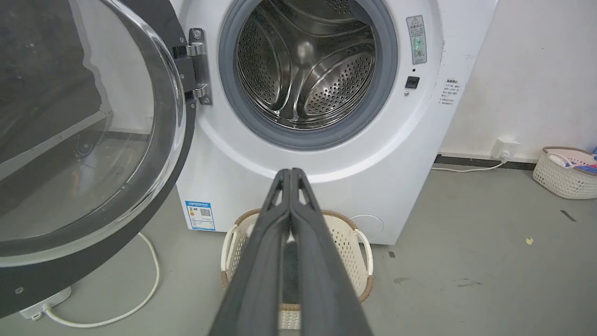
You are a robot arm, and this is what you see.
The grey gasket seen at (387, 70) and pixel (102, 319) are 78.9 cm apart.
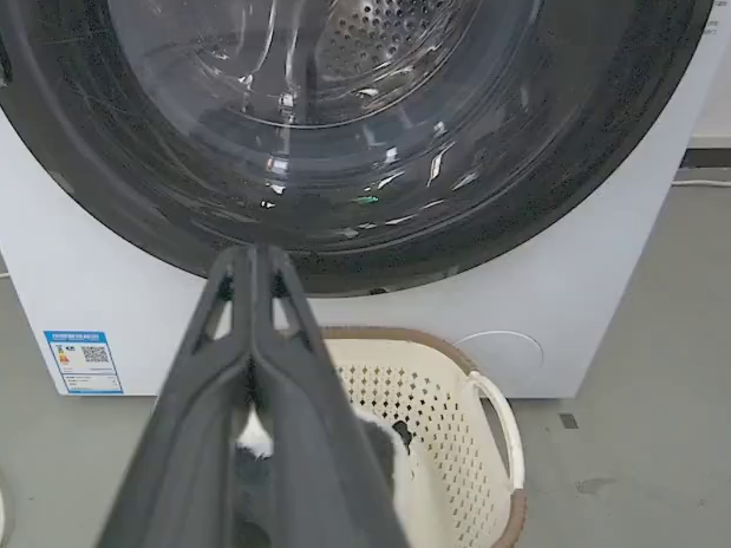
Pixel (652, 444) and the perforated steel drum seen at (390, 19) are 56.0 cm apart.
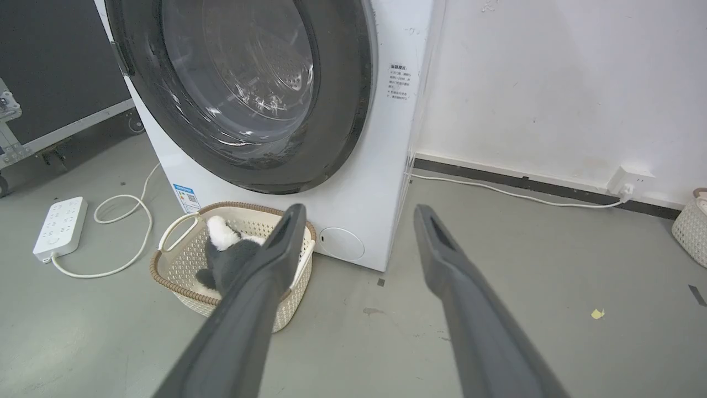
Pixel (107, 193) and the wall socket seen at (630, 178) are 170.7 cm apart.
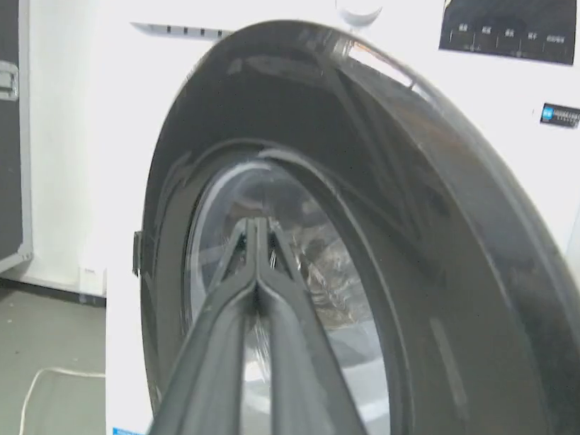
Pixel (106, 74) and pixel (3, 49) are 27.3 cm apart.
